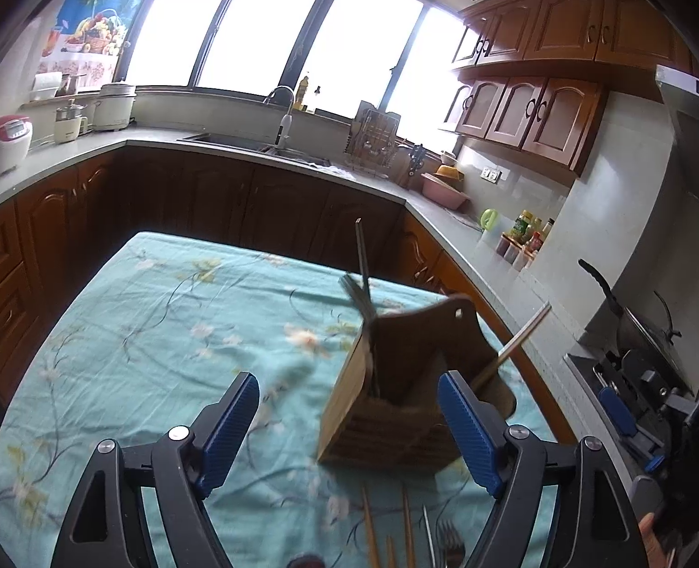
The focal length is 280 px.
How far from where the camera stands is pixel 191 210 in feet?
3.828

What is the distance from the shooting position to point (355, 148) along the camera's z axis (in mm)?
1472

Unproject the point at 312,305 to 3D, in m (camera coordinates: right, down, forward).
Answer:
(-0.057, 0.034, 0.440)

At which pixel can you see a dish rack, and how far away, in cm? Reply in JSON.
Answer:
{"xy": [374, 142], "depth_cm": 146.4}

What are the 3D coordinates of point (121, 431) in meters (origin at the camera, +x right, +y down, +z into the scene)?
(-0.214, 0.133, 0.172)

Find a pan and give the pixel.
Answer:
(639,326)

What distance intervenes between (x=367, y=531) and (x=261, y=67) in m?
2.136

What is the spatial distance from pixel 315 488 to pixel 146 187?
55.93 inches

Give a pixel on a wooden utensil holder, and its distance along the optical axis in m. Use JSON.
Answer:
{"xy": [390, 413], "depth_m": 0.190}

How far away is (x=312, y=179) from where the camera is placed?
118.5 cm

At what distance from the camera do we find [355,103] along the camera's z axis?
1630mm

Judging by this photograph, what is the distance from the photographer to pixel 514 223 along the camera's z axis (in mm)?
1113

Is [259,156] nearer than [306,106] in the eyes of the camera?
Yes

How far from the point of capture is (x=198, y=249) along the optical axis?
1.501 ft

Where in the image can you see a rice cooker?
[2, 144]

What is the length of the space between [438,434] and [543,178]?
4.715 ft

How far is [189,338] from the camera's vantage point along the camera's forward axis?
302 mm

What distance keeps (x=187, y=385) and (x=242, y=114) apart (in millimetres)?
1719

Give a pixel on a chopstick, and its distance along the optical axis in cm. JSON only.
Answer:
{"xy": [524, 337], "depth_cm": 23.3}

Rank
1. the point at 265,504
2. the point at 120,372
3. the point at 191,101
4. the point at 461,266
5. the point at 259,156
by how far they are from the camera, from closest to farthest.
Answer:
the point at 265,504 < the point at 120,372 < the point at 461,266 < the point at 259,156 < the point at 191,101

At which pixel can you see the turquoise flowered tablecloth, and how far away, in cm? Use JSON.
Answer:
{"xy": [160, 335], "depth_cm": 28.5}

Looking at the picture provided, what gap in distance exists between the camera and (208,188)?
1.125 m

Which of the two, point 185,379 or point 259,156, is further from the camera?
point 259,156
